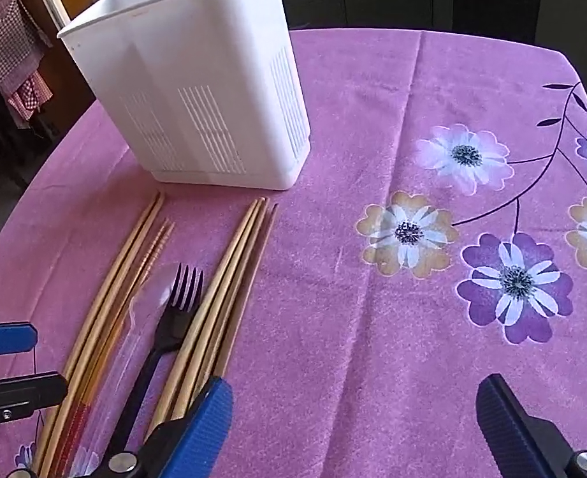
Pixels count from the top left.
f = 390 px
Of the two, pixel (462, 82) and the utensils near (174, 323), which is closest to the camera? Return JSON.
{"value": "utensils near (174, 323)"}
How far off is the holder near (199, 74) from whoever took this picture in centimetres? Return JSON.
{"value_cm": 20.5}
Can you measure the utensils near (174, 323) to the holder near (199, 74) in centimetres? Return JSON.
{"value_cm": 14.9}
What is the depth value of pixel (431, 335) in centimetres? Return JSON.
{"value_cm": 19.6}
Give me the range from the camera to pixel (294, 27). I need it in centimetres. Return JSON.
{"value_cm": 164.3}
Which one is more distant from the lens: pixel (384, 284) or pixel (222, 209)? Return JSON.
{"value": "pixel (222, 209)"}
Identify whichever of pixel (555, 264) and pixel (519, 440) lies farther from the camera. Return JSON.
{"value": "pixel (555, 264)"}
